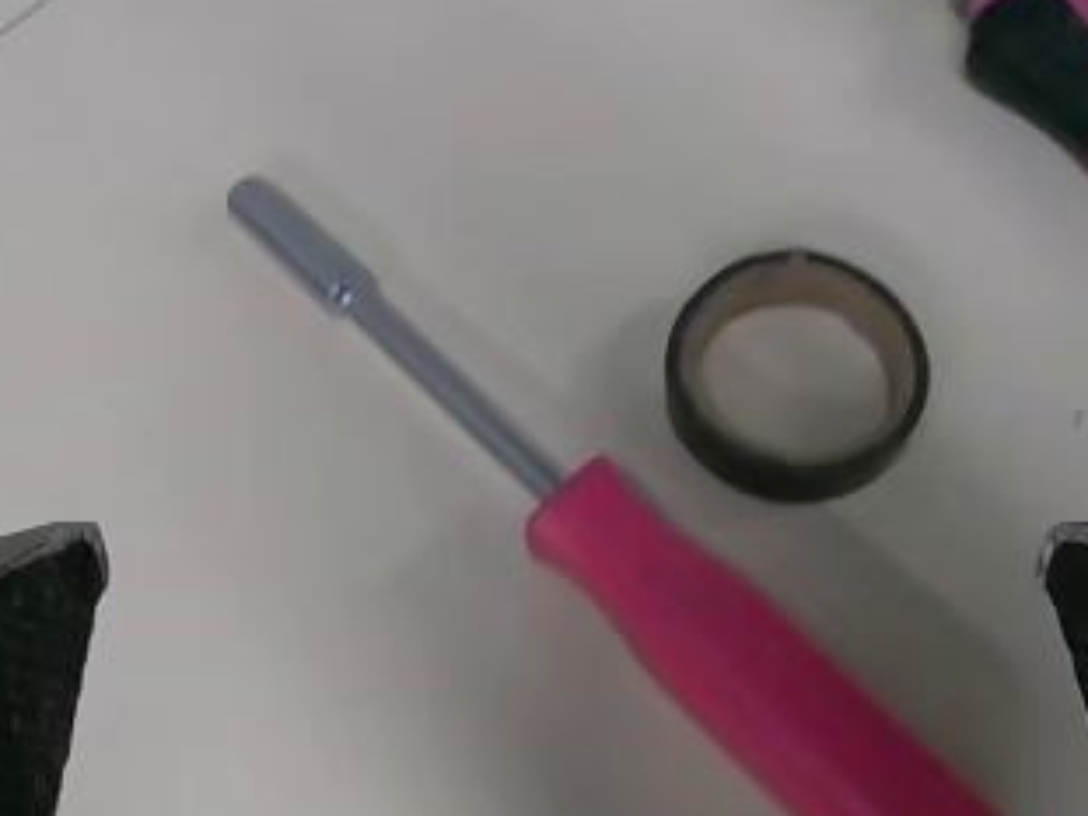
### is the black tape roll over 1 inch wide
A) No B) Yes
B) Yes

